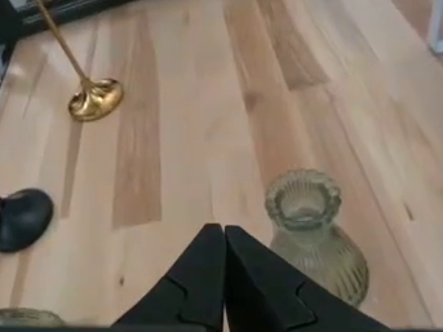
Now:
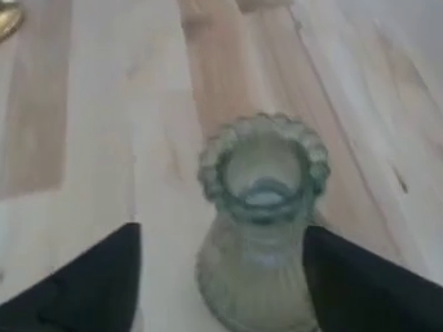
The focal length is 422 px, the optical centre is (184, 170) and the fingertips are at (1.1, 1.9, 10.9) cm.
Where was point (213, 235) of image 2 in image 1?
[276, 240]
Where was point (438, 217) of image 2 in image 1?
[436, 238]
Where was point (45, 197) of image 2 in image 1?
[150, 227]
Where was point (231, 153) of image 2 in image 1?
[283, 192]
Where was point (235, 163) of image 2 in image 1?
[286, 198]
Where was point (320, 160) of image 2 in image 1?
[335, 195]
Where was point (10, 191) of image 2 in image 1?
[124, 224]
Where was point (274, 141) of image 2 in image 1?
[309, 185]
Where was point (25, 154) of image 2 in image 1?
[133, 197]
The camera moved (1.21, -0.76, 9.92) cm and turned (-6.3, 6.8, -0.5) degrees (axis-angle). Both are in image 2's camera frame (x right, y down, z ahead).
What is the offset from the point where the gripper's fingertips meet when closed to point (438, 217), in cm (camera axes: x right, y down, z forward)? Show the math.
In image 1: (436, 238)
Lens distortion: small
Corrected for the turn = (436, 238) rotated by (6.3, -6.8, 0.5) degrees = (370, 190)
Parallax in x = 370 - 438 = -68 px
Pixels from centre = 370 - 184 = 186 px
Depth = (focal length × move right - pixels from centre × move ahead) / parallax = (422 × 1.21 - 186 × 9.92) / (-68) = (510.62 - 1845.12) / (-68) = -1334.5 / (-68) = 19.6 cm
Right of the camera = (x - centre x) × depth / focal length = (438 - 184) × 19.6 / 422 = 11.8 cm
Down from the camera = (y - centre y) × depth / focal length = (217 - 170) × 19.6 / 422 = 2.2 cm
From the fingertips = (right, down, depth) - fingertips = (11.8, 2.2, 19.6) - (1.1, 1.9, 10.9) = (10.7, 0.3, 8.7) cm
Between the fingers? no
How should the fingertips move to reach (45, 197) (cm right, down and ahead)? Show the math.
In image 1: (150, 227)
Lens distortion: small
Corrected for the turn = (150, 227) rotated by (6.3, -6.8, 0.5) degrees = (99, 180)
Parallax in x = 99 - 45 = 54 px
Pixels from centre = 99 - 184 = -85 px
Depth = (focal length × move right - pixels from centre × move ahead) / parallax = (422 × 1.21 - (-85) × 9.92) / 54 = (510.62 - (-843.2)) / 54 = 1353.82 / 54 = 25.1 cm
Right of the camera = (x - centre x) × depth / focal length = (45 - 184) × 25.1 / 422 = -8.3 cm
Down from the camera = (y - centre y) × depth / focal length = (197 - 170) × 25.1 / 422 = 1.6 cm
From the fingertips = (right, down, depth) - fingertips = (-8.3, 1.6, 25.1) - (1.1, 1.9, 10.9) = (-9.4, -0.3, 14.2) cm
Between the fingers? no
